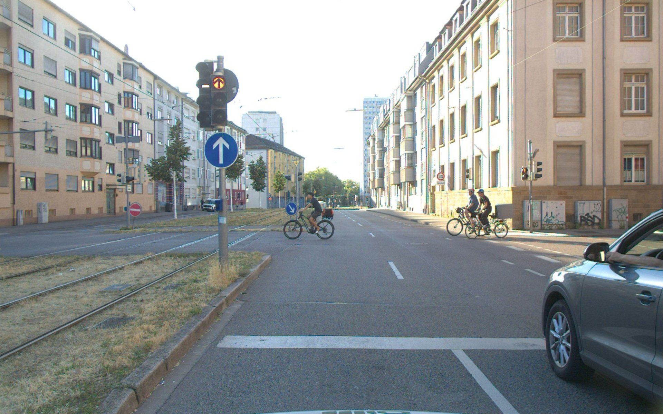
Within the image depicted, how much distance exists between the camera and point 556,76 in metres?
27.5

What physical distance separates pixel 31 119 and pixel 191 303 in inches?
1502

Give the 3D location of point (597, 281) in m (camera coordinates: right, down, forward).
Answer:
(2.04, 0.58, 4.36)

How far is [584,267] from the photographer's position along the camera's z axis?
471cm

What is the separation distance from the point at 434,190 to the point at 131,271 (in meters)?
37.9

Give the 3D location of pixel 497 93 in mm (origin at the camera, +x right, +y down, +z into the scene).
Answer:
(8744, -5736, 30473)

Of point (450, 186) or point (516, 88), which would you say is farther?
point (450, 186)

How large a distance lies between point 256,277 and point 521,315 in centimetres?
505

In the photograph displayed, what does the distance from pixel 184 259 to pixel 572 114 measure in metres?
21.1

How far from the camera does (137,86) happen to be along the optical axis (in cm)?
5827

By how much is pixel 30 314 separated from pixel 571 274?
21.7 feet

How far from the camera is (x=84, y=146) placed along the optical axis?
47332 millimetres

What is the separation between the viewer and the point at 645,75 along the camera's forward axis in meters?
27.8

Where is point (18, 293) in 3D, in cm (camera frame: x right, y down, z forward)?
(-515, 138, 902)

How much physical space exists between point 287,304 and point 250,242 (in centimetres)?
1096

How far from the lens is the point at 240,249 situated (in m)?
16.1

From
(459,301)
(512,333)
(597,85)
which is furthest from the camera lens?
(597,85)

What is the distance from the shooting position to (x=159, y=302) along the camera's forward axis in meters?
7.70

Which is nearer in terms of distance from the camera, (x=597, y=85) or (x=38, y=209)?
(x=597, y=85)

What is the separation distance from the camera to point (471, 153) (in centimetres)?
3491

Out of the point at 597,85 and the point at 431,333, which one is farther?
the point at 597,85

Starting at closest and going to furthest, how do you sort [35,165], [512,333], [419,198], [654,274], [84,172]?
1. [654,274]
2. [512,333]
3. [35,165]
4. [84,172]
5. [419,198]

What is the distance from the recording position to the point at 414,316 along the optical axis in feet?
24.2
